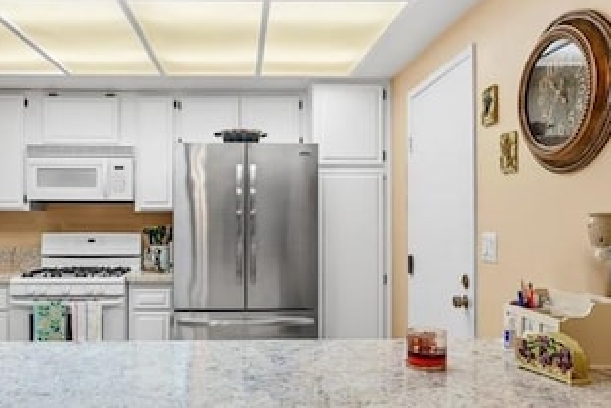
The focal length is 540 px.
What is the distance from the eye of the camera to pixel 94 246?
407cm

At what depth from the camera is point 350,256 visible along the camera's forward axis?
12.2ft

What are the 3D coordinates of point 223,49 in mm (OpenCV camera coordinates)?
(-510, -928, 3259)

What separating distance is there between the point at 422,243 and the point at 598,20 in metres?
1.66

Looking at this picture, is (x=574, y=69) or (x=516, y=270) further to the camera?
(x=516, y=270)

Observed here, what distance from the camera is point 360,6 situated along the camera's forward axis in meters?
2.70

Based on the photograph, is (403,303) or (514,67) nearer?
(514,67)

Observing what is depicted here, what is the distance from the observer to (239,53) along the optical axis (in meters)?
3.36

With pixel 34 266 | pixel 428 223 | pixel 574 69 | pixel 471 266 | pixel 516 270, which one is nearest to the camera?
pixel 574 69

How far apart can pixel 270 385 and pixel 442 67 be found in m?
2.11

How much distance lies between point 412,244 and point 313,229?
2.07 ft

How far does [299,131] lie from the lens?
13.1ft

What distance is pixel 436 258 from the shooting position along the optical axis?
115 inches

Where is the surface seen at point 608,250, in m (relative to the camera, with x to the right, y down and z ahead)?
(0.82, 0.13, 1.57)

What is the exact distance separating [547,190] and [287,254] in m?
1.85

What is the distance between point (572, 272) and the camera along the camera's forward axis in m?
1.75

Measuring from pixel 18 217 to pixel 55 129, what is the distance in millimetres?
831

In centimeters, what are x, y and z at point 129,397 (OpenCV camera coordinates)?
(-38, 41, 110)

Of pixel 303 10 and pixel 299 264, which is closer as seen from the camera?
pixel 303 10

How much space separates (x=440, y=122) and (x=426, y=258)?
746 mm

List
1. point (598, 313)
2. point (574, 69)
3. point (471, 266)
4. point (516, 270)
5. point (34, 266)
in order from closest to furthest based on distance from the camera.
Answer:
point (598, 313) → point (574, 69) → point (516, 270) → point (471, 266) → point (34, 266)

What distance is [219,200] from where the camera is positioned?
3441 mm

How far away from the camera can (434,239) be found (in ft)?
9.64
